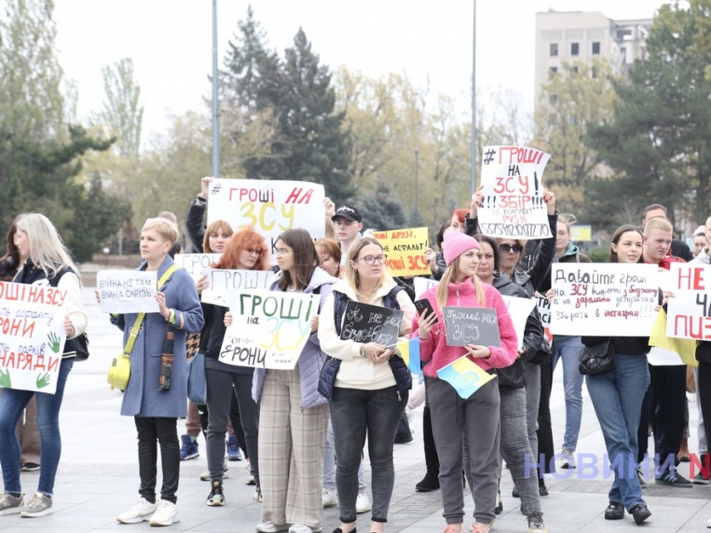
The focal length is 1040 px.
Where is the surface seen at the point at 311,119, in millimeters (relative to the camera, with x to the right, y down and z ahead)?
(-2513, -8421, 59555)

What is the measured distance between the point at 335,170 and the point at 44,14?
18535mm

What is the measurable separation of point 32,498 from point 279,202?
10.3 feet

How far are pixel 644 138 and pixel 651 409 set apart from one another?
46.4 m

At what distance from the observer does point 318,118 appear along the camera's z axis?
59212 mm

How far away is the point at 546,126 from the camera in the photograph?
67.0 metres

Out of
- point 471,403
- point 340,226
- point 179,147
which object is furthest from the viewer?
point 179,147

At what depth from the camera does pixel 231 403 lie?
27.9ft

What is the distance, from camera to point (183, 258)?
878 cm

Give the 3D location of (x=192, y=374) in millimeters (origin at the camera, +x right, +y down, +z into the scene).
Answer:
(-1328, 876, 8449)

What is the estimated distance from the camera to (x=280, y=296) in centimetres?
683

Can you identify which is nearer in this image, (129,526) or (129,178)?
(129,526)

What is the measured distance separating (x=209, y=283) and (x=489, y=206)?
7.72 ft

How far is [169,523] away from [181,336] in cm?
128

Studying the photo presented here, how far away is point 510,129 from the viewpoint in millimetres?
66719

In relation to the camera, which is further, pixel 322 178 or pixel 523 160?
pixel 322 178

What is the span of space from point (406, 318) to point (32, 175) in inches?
1806

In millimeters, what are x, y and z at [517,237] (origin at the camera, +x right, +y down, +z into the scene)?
(1237, -224, 7926)

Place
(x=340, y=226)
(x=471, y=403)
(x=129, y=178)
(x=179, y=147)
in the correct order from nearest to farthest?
(x=471, y=403) < (x=340, y=226) < (x=179, y=147) < (x=129, y=178)

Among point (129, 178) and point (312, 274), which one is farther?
point (129, 178)

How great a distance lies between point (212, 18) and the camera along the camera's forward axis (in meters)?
23.7

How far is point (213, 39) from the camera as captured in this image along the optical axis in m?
24.0

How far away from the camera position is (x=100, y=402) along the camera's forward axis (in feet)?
44.4
